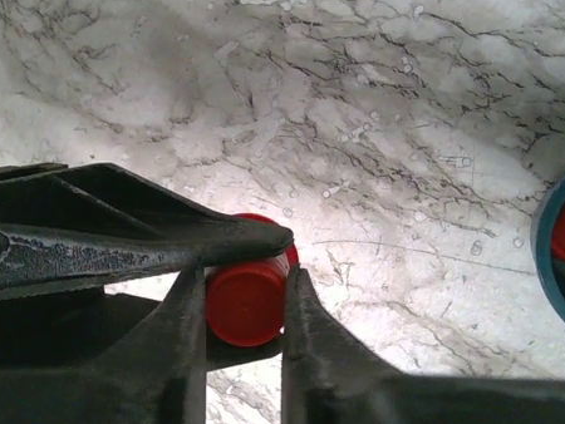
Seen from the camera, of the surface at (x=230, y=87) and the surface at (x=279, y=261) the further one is the surface at (x=230, y=87).
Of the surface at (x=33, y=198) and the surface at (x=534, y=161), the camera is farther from the surface at (x=534, y=161).
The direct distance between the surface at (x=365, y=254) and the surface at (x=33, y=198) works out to 20.5 cm.
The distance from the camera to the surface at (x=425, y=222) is 29.5 cm.
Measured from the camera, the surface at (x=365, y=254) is 30.4 cm away.
